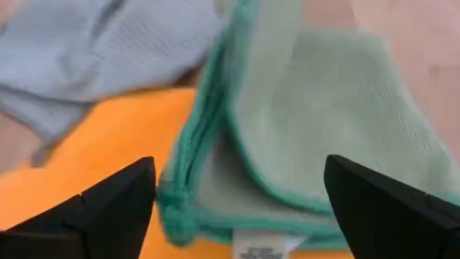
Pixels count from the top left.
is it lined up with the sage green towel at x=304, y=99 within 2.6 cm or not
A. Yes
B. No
B
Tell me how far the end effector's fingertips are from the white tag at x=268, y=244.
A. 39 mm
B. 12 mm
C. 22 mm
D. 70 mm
D
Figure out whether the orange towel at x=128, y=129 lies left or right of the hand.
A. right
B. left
B
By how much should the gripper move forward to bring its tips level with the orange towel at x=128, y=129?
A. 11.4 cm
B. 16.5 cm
A
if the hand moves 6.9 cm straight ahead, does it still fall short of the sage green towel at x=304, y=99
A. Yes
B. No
A
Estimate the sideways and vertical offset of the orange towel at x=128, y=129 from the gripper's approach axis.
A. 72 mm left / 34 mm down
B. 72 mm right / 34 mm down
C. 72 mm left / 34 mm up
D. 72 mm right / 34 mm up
A
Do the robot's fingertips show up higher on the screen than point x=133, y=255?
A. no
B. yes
B
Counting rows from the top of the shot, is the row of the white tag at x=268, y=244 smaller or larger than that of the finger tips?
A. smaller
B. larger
B
